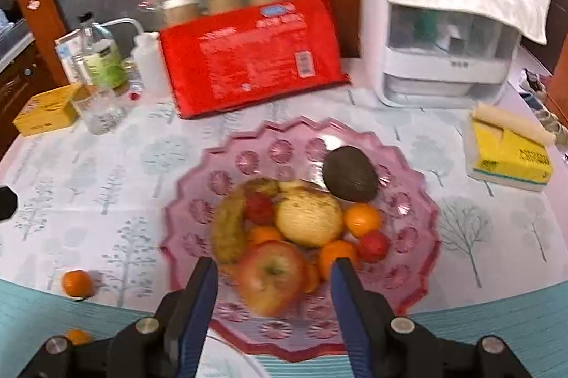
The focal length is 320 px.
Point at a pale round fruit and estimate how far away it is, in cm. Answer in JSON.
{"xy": [310, 215], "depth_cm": 30.8}
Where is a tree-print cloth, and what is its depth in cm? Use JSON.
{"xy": [76, 189], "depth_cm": 44.6}
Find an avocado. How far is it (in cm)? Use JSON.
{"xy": [350, 173], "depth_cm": 31.1}
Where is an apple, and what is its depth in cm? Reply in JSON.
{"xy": [271, 277], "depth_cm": 24.8}
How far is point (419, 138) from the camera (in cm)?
44.1
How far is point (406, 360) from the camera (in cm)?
6.3
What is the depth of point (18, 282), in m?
0.342
